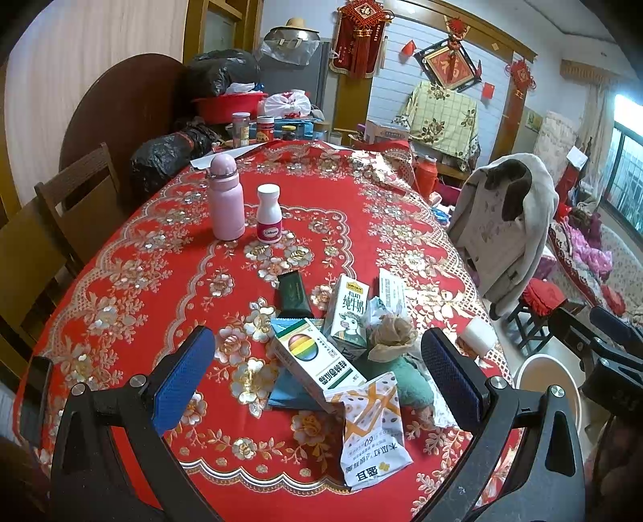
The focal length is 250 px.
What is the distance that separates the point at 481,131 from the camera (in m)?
2.278

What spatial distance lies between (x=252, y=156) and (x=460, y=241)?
102.1 cm

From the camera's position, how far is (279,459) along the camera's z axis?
0.650 ft

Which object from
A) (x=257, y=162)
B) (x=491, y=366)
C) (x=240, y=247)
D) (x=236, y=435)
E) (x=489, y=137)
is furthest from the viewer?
(x=489, y=137)

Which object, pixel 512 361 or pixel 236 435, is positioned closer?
pixel 236 435

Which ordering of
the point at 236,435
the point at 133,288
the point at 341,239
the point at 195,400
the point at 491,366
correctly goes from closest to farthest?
the point at 236,435 → the point at 195,400 → the point at 491,366 → the point at 133,288 → the point at 341,239

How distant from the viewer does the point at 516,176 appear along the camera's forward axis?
2.145 feet

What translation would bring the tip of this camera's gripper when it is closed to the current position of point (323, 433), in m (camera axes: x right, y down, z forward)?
(0.006, 0.154, 0.096)

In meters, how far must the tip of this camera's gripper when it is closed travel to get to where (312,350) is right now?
0.134

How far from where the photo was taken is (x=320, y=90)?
164.0 centimetres

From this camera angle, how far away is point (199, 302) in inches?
13.64

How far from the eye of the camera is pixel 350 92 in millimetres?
2206

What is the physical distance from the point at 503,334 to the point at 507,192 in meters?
1.086

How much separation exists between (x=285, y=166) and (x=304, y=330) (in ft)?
2.279

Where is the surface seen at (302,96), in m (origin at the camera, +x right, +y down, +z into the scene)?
(-0.090, -0.931, 1.168)

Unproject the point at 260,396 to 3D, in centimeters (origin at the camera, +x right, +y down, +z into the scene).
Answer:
(-6.7, 15.6, 25.4)

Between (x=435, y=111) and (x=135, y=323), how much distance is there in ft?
9.910

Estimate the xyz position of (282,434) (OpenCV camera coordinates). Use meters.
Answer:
(-0.039, 0.188, 0.222)

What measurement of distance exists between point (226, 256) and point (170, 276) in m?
0.110

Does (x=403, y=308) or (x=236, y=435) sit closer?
(x=236, y=435)

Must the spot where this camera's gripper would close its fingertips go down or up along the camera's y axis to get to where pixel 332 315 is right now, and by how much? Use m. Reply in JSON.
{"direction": "down", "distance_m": 0.031}

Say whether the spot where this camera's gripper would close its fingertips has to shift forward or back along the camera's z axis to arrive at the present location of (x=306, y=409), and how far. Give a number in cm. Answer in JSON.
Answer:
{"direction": "forward", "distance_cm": 11.3}

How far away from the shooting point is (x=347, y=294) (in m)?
0.328

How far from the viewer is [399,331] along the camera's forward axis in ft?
0.784

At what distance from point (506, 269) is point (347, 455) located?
33.88 inches

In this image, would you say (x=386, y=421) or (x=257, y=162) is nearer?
(x=386, y=421)

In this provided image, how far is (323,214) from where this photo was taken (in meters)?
0.581
